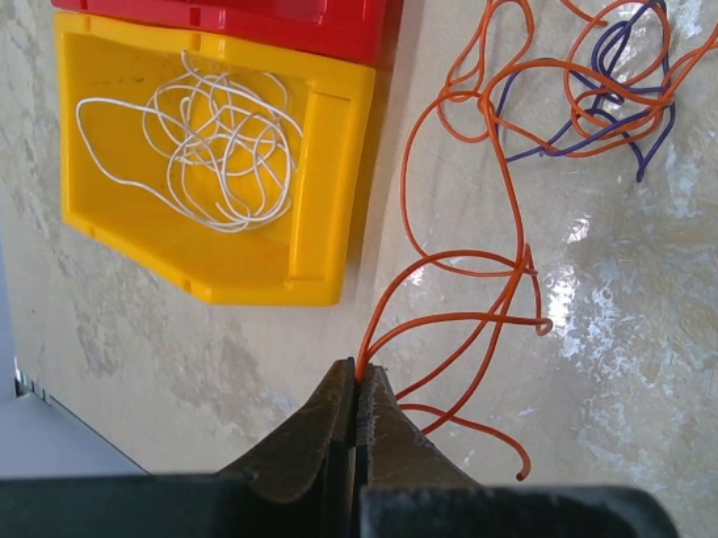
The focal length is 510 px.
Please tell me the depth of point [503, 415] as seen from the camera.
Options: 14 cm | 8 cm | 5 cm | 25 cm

25 cm

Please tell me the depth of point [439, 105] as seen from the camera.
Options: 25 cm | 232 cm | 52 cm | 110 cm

25 cm

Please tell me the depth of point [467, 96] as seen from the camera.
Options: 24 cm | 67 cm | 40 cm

24 cm

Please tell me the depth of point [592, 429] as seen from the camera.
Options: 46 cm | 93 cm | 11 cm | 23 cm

23 cm

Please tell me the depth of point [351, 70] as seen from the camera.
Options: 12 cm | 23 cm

23 cm

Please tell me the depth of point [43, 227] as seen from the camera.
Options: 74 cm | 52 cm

52 cm

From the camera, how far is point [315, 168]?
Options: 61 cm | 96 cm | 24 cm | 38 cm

24 cm

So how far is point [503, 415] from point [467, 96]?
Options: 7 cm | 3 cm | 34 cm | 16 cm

16 cm

